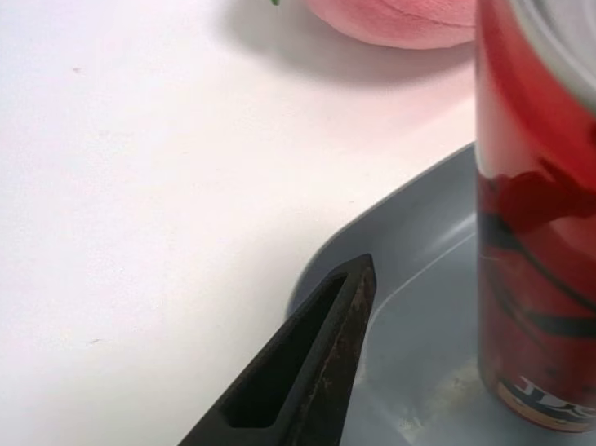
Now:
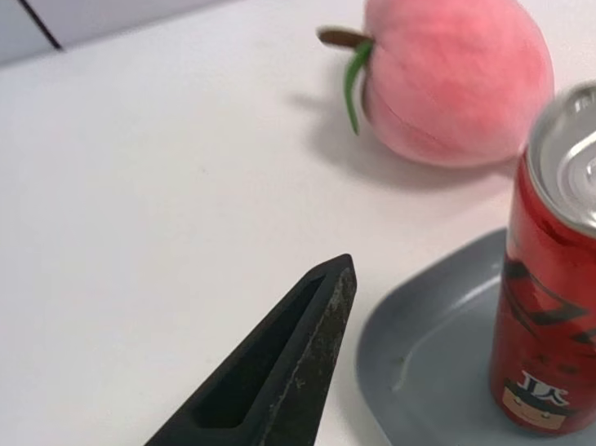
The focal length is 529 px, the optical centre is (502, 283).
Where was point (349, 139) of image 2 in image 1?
[275, 16]
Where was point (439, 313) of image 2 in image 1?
[413, 257]
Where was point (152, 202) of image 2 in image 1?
[9, 120]
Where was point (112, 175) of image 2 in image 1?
out of view
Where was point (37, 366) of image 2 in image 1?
out of view
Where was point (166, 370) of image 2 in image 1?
[43, 357]
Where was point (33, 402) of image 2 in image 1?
out of view
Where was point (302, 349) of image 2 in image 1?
on the gripper
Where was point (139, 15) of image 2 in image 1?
out of view
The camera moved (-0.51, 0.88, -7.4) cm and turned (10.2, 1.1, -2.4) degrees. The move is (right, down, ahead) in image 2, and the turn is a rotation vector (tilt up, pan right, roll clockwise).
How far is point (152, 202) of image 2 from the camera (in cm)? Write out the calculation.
Same point in image 1: (9, 120)
Lens distortion: too large to triangulate
Estimated depth ≈ 28.5 cm
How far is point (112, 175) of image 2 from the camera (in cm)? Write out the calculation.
Same point in image 1: out of view, so can't triangulate
Estimated depth ≈ 29.2 cm
